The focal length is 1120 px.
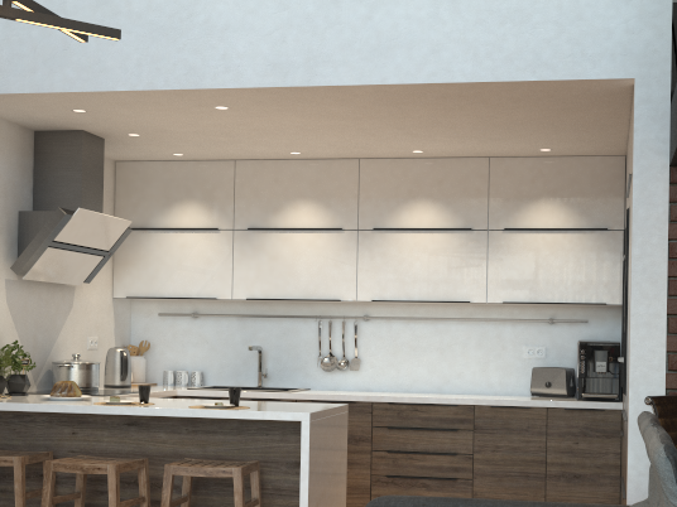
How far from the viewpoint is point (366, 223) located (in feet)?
24.3

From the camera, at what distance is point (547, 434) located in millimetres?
6764

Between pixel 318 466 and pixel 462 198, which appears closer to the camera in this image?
pixel 318 466

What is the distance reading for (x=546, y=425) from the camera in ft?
22.2

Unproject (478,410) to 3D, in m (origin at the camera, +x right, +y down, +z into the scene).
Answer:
(0.87, 0.97, 6.87)

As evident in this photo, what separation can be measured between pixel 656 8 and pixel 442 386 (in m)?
3.27

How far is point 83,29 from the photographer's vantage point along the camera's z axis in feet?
9.79

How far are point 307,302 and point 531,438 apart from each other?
5.98 ft

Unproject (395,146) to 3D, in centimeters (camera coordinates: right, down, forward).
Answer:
(36, -66, 699)

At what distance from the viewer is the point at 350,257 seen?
24.3 ft

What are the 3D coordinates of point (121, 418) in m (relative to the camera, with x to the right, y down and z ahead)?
(-1.10, 0.84, 5.72)

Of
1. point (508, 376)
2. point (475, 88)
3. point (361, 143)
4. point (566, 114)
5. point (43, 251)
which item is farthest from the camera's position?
point (508, 376)

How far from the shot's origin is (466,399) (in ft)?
22.6

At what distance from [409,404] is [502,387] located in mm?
798

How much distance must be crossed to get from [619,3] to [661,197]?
0.90 metres

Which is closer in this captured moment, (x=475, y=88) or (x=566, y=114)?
(x=475, y=88)

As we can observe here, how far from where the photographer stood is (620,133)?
6328 millimetres

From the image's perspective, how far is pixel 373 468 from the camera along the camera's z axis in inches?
276

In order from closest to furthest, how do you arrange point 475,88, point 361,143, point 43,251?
point 475,88 → point 43,251 → point 361,143

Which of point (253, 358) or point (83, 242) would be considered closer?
point (83, 242)

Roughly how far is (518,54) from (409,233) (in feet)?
7.66

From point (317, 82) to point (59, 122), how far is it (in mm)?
1865

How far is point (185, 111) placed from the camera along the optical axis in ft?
19.9
